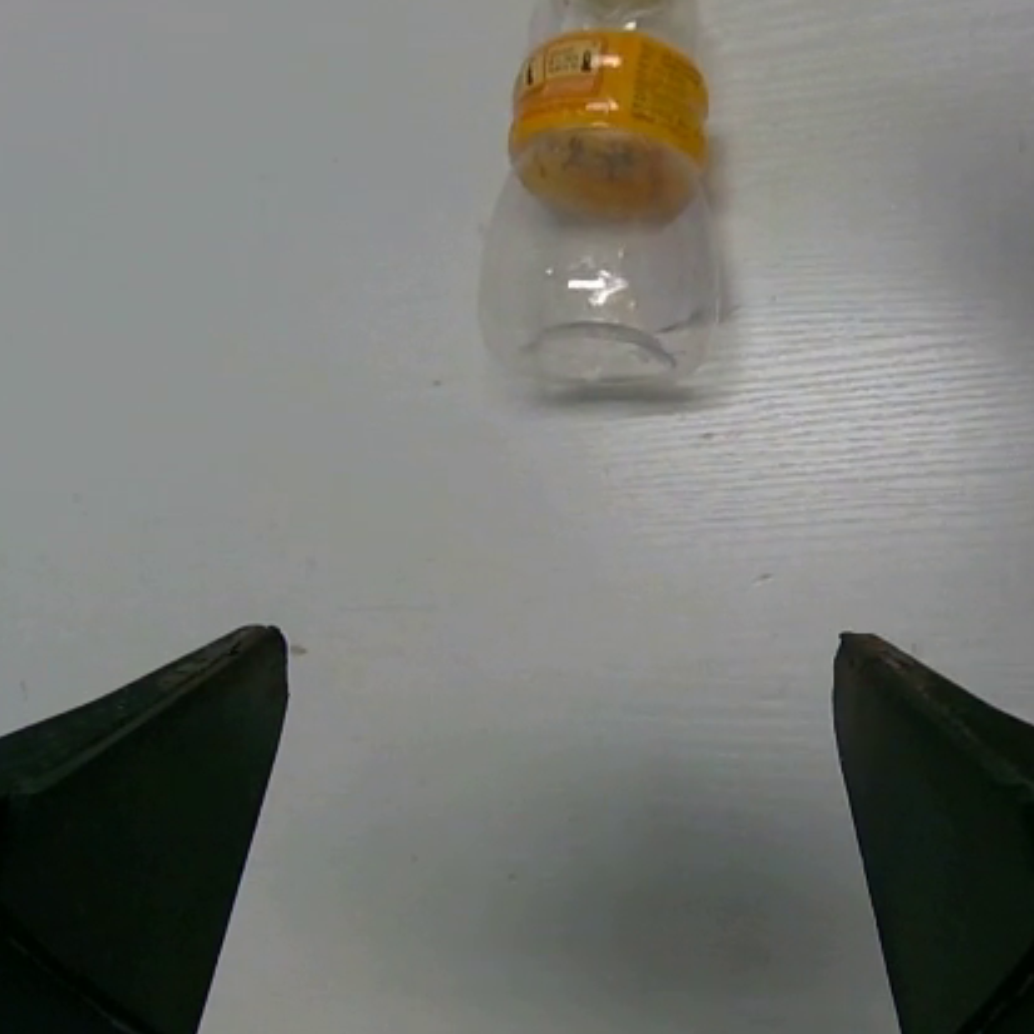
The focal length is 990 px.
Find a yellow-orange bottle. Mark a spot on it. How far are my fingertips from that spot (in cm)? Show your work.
Where the fingertips would meet: at (554, 653), depth ≈ 14.9 cm
Yellow-orange bottle: at (599, 269), depth ≈ 27.3 cm
Forward = object depth − fingertip depth = 27.3 − 14.9 = 12.4 cm
Right of the fingertips ≈ 0.8 cm
Down from the fingertips ≈ -9.3 cm
Total distance = √(forward² + right² + down²) = √(12.4² + 0.8² + (-9.3)²) = 15.5 cm
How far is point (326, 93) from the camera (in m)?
0.339
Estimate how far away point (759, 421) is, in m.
0.299
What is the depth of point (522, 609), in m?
0.315
